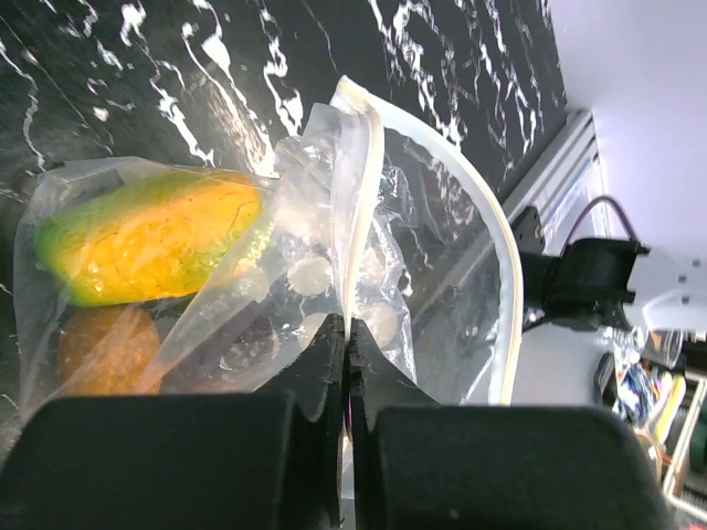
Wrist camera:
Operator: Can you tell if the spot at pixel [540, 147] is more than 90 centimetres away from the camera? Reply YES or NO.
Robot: NO.
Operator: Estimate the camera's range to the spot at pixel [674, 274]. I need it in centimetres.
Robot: About 36.7 centimetres from the camera.
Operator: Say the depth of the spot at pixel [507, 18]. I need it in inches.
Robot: About 18.1 inches.
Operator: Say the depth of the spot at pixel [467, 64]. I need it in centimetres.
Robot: Looks like 42.5 centimetres.
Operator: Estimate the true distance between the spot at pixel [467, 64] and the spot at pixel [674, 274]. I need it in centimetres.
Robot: Around 27.0 centimetres.
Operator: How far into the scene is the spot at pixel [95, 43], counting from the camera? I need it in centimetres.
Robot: Approximately 22.1 centimetres.
